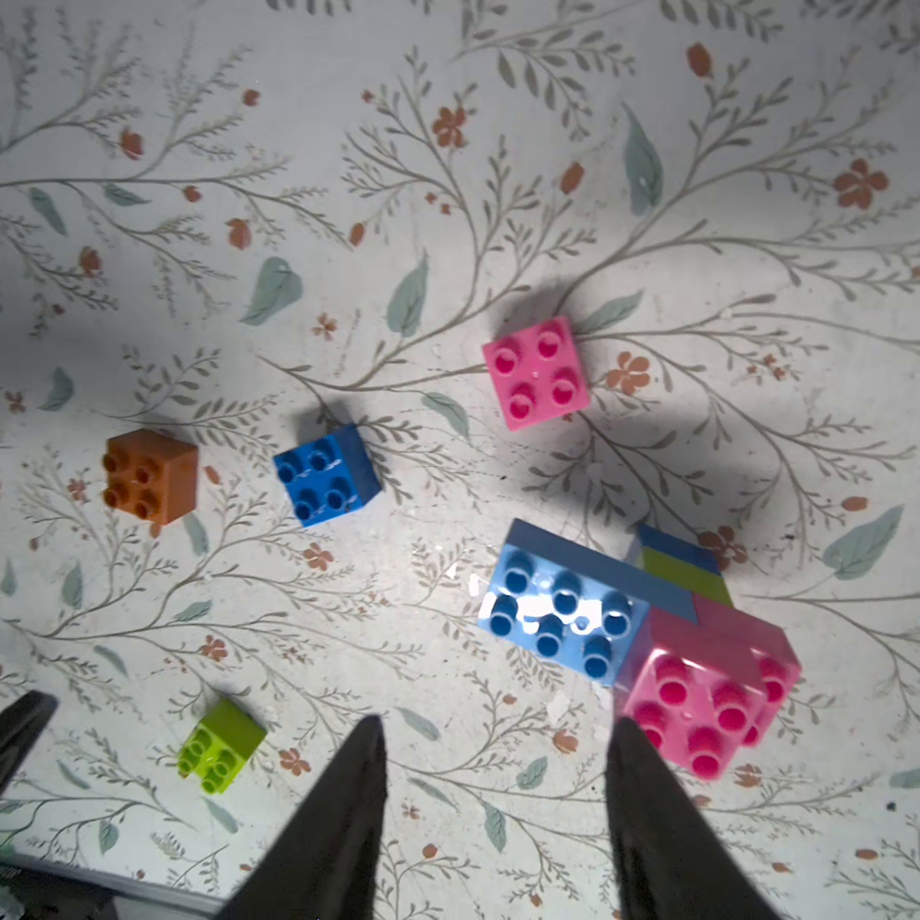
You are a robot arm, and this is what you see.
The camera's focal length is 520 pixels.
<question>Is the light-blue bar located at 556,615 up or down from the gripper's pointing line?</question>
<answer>Down</answer>
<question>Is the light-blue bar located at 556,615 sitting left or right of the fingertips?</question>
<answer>right</answer>
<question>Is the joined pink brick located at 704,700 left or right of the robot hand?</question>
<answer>right</answer>
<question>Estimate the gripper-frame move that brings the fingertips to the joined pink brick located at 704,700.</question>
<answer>Right: 5.5 cm, down: 3.2 cm, forward: 3.5 cm</answer>
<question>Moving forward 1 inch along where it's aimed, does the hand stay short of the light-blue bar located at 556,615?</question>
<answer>Yes</answer>
